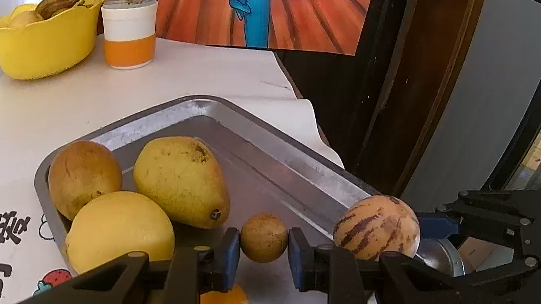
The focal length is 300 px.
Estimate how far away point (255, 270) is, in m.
0.17
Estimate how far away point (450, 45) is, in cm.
60.8
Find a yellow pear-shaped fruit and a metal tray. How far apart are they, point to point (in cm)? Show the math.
Yellow pear-shaped fruit: pixel (179, 181), depth ≈ 16.6 cm
Metal tray: pixel (261, 133), depth ≈ 26.5 cm
Gap in the image plane ≈ 5.8 cm
Depth gap = 26.5 − 16.6 = 9.9 cm
Distance = √(gap in the image plane² + depth gap²) = √(5.8² + 9.9²) = 11.5 cm
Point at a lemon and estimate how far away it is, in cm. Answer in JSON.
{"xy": [119, 232], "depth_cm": 13.0}
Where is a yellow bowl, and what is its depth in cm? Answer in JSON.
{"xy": [42, 43], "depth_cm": 28.4}
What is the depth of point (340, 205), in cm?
22.0
